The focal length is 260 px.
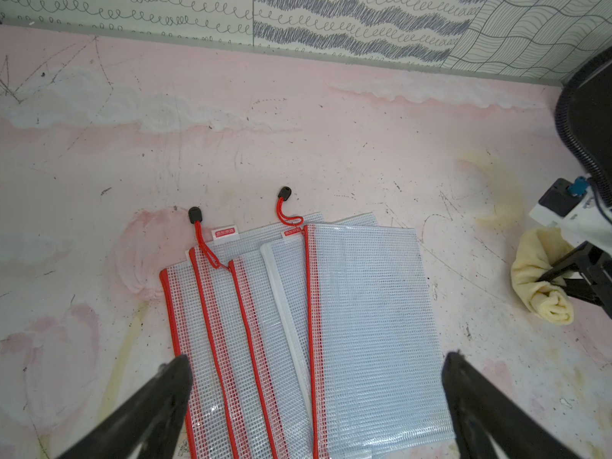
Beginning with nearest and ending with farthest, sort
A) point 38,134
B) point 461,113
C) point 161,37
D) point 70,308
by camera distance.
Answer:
point 70,308, point 38,134, point 161,37, point 461,113

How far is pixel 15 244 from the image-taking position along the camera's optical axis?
0.296m

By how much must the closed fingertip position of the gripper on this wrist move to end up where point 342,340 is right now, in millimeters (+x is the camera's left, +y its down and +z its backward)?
(-40, 77, -215)

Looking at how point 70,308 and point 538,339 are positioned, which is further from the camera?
point 538,339

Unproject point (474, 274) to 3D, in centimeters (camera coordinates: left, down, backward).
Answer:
(-25.2, 6.3, -37.4)

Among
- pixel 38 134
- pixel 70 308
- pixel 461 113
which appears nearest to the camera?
pixel 70 308

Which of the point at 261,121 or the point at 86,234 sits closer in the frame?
the point at 86,234

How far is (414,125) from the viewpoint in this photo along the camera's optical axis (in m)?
0.462

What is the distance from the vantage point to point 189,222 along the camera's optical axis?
334 millimetres

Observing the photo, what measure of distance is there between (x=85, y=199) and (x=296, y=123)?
297mm

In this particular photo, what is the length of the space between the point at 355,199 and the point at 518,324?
0.952 feet

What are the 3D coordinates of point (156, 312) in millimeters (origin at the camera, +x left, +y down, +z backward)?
(165, 86, -294)

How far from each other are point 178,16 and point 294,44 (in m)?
0.191

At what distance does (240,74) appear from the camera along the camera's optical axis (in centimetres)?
43.3

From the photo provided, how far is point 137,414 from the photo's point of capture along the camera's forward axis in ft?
0.236

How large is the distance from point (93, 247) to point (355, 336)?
0.321m

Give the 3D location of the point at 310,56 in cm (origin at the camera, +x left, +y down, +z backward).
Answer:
(-0.8, -30.8, -48.2)

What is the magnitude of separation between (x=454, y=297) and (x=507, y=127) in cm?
38.5

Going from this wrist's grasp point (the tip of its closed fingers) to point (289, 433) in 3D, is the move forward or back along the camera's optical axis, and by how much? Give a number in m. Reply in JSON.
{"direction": "forward", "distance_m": 0.176}

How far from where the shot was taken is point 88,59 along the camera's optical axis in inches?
15.53

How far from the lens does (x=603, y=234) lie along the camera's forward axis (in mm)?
270

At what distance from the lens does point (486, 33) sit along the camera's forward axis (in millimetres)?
491

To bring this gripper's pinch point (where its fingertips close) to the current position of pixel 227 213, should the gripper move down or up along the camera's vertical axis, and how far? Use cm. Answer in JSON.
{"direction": "up", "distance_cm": 6.9}

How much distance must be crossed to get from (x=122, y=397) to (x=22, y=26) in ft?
1.695

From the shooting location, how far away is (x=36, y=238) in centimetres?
30.1

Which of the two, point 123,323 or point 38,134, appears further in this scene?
point 38,134

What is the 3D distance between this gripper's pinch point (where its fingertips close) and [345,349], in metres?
0.233
